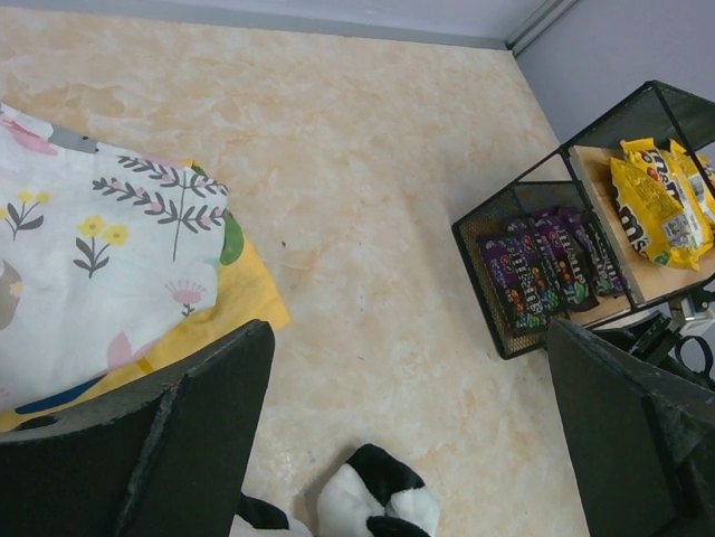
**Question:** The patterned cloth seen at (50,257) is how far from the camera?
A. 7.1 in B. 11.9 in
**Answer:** B. 11.9 in

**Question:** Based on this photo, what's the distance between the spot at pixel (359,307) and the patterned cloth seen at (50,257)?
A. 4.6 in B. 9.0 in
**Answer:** B. 9.0 in

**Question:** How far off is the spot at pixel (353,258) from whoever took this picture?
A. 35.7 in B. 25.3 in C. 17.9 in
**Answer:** C. 17.9 in

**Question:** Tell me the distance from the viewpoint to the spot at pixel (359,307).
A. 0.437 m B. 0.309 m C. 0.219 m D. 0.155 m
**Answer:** A. 0.437 m

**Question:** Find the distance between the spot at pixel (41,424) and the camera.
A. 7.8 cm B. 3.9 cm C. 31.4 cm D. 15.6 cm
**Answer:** A. 7.8 cm

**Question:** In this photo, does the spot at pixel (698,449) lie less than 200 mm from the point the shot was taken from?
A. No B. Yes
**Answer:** B. Yes

